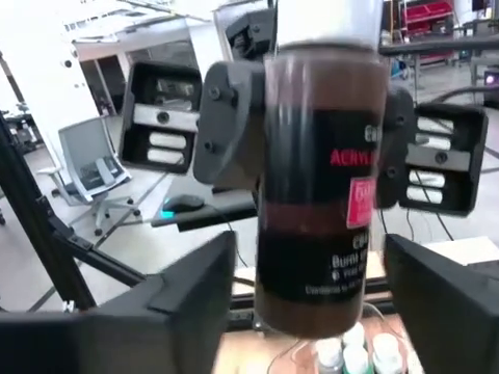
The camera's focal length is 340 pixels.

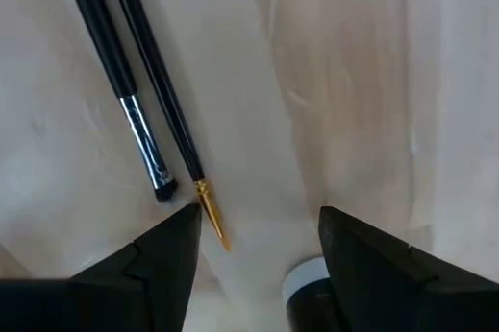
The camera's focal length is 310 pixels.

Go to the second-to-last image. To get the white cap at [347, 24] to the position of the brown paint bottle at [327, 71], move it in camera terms 0.6 cm left, 1.3 cm down and 0.3 cm back.
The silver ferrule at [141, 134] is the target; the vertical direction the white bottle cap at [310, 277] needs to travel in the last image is up.
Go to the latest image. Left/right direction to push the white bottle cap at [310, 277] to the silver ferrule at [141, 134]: left.
